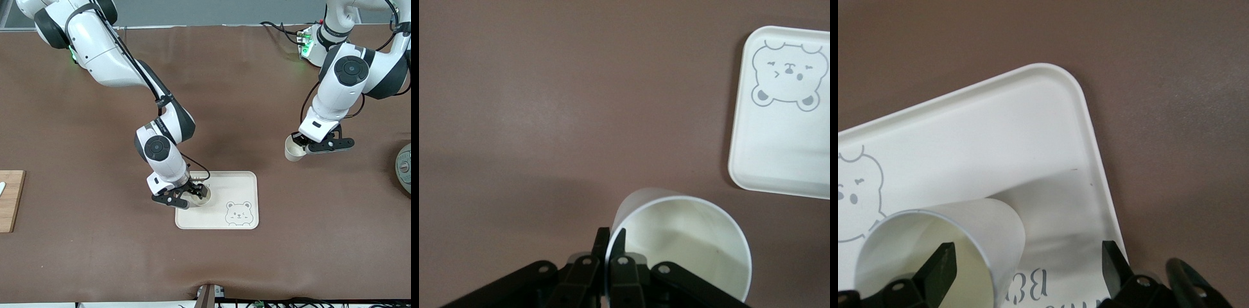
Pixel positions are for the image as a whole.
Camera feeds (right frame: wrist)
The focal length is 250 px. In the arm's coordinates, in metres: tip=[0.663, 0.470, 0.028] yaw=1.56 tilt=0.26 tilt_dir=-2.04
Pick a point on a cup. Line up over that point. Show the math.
Cup: pixel (976, 234)
Spot straight below the gripper: (1028, 245)
Error right in the picture ≈ -0.012 m
Error up in the picture ≈ 0.021 m
Picture right, in the arm's axes = (cos(yaw), sin(yaw)) = (cos(1.56), sin(1.56)) = (0.011, 1.000)
Picture up, in the arm's axes = (-sin(yaw), cos(yaw)) = (-1.000, 0.011)
Move = error right * picture right + error up * picture up = -0.012 * (0.011, 1.000) + 0.021 * (-1.000, 0.011) = (-0.021, -0.012) m
New position = tip + move = (0.663, 0.470) + (-0.021, -0.012) = (0.642, 0.458) m
Length of the move = sqrt((-0.021)^2 + (-0.012)^2) = 0.024 m
Lined up to begin with (within 0.02 m)? 0.024 >= 0.02, so no
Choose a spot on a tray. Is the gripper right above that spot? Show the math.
Tray: pixel (999, 135)
Spot straight below the gripper: (1028, 245)
Error right in the picture ≈ -0.030 m
Error up in the picture ≈ 0.075 m
Picture right, in the arm's axes = (cos(yaw), sin(yaw)) = (cos(1.56), sin(1.56)) = (0.011, 1.000)
Picture up, in the arm's axes = (-sin(yaw), cos(yaw)) = (-1.000, 0.011)
Move = error right * picture right + error up * picture up = -0.030 * (0.011, 1.000) + 0.075 * (-1.000, 0.011) = (-0.075, -0.029) m
New position = tip + move = (0.663, 0.470) + (-0.075, -0.029) = (0.588, 0.441) m
Length of the move = sqrt((-0.075)^2 + (-0.029)^2) = 0.080 m
Lined up (within 0.02 m)? 0.080 >= 0.02, so no
